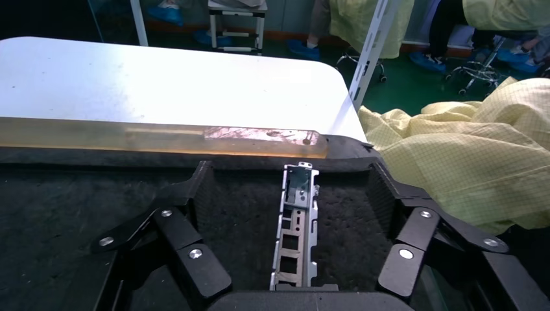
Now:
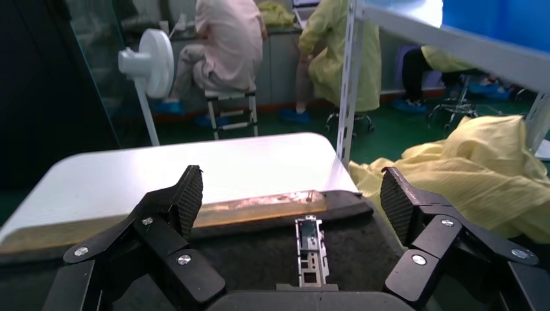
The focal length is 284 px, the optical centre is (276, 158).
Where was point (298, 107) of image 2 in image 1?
[309, 41]
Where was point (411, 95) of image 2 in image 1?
[433, 50]
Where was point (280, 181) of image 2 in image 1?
[274, 113]
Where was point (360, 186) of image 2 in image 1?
[369, 136]
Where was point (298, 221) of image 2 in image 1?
[287, 167]
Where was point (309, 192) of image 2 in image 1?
[308, 133]
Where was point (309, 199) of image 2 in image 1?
[306, 142]
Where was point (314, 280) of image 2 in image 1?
[294, 247]
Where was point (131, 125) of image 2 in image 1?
[122, 27]
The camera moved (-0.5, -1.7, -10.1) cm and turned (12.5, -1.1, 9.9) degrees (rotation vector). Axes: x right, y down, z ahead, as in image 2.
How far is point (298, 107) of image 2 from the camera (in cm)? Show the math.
Match in image 1: (309, 41)
Lens distortion: small
Without the rotation = (309, 41) rotated by (-12.5, 1.1, -9.9) degrees = (298, 104)
Shift in y = 104 - 107 = -3 px, too small to triangulate
Estimated depth: about 247.8 cm
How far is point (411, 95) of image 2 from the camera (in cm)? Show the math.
Match in image 1: (433, 50)
Lens distortion: small
Without the rotation = (433, 50) rotated by (-12.5, 1.1, -9.9) degrees = (415, 92)
Shift in x = 415 - 411 = 4 px, too small to triangulate
Estimated depth: about 263.8 cm
